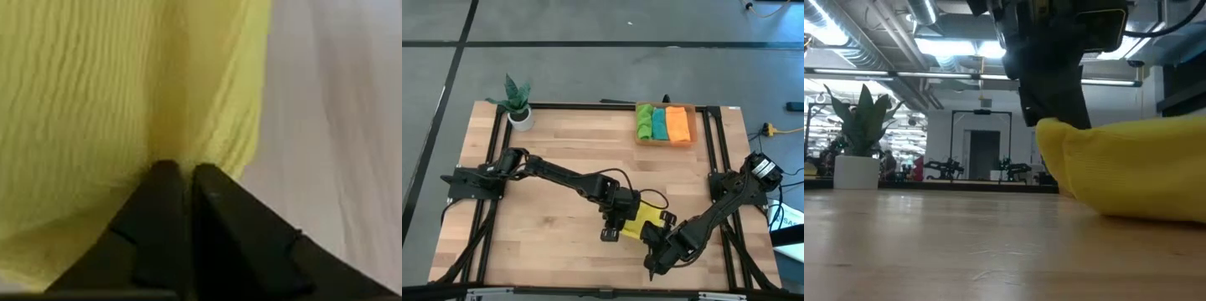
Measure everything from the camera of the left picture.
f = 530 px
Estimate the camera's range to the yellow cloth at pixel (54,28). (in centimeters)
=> 9.4 cm
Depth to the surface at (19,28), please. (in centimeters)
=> 9.1 cm
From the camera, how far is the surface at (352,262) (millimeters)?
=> 219 mm
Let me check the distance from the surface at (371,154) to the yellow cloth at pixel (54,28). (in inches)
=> 6.2 in
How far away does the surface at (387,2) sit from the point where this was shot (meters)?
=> 0.218 m
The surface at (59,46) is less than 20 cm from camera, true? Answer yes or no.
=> yes
